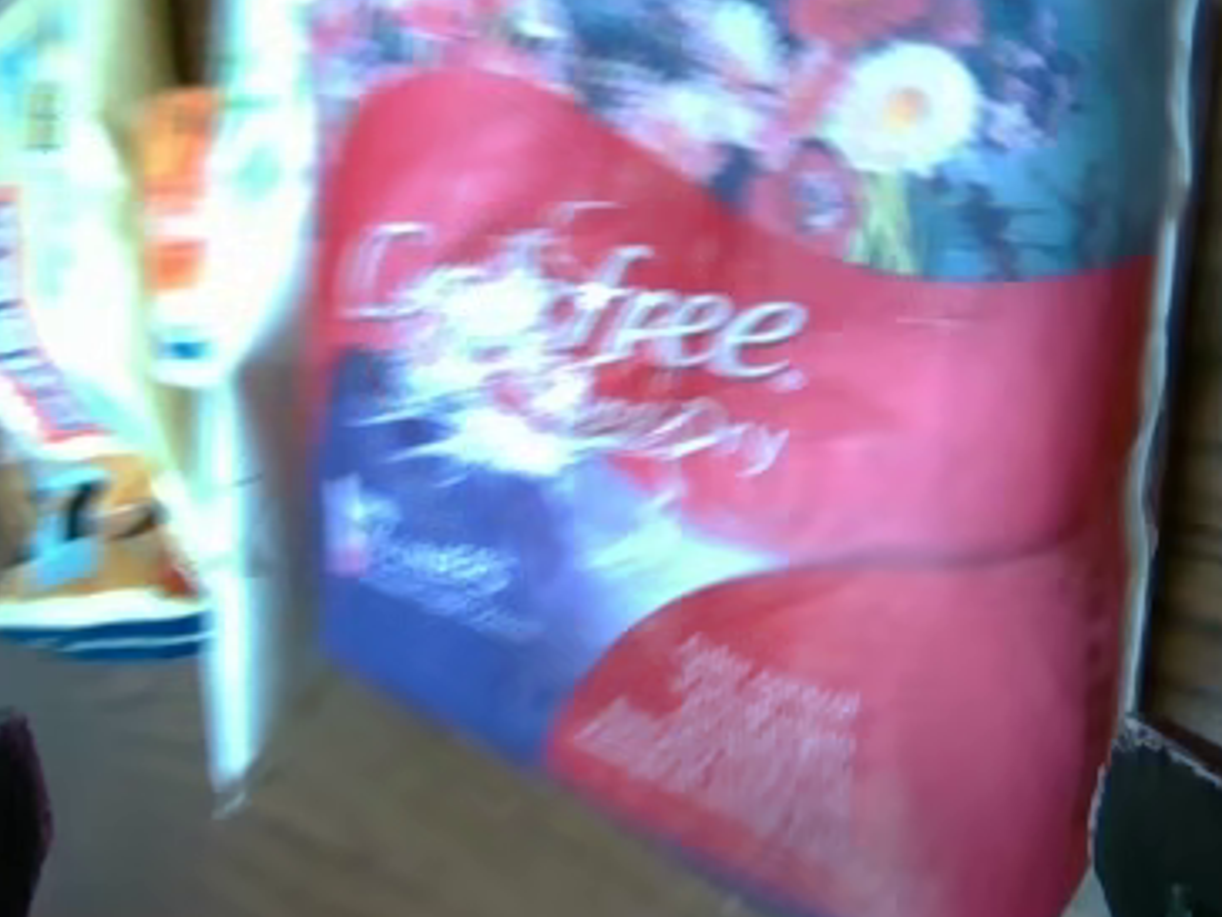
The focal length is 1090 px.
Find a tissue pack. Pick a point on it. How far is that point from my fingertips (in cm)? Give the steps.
Where the fingertips would meet: at (562, 772), depth ≈ 9.5 cm
Tissue pack: at (740, 408), depth ≈ 12.3 cm
Ahead = object depth - fingertip depth = 12.3 - 9.5 = 2.8 cm
Right of the fingertips ≈ 2.0 cm
Down from the fingertips ≈ -3.1 cm
Total distance = sqrt(ahead^2 + right^2 + down^2) = sqrt(2.8^2 + 2.0^2 + (-3.1)^2) = 4.6 cm
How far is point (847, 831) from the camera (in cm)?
12.0
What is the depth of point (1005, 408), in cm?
10.8
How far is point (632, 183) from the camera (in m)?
0.131
